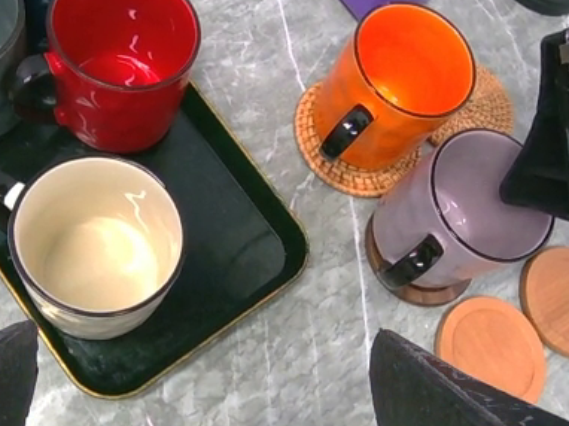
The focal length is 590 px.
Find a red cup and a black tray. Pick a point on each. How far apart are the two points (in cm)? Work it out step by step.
Red cup: pixel (106, 20), depth ≈ 37.3 cm
Black tray: pixel (246, 245), depth ≈ 40.8 cm
Gap in the image plane ≈ 17.0 cm
Depth gap = 40.8 − 37.3 = 3.5 cm
Total distance = √(gap in the image plane² + depth gap²) = √(17.0² + 3.5²) = 17.4 cm
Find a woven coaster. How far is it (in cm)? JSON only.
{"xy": [362, 183], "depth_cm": 44.3}
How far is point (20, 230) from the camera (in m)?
0.294
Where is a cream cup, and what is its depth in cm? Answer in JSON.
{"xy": [94, 228], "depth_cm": 36.8}
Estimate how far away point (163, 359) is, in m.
0.372
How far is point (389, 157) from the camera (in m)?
0.420
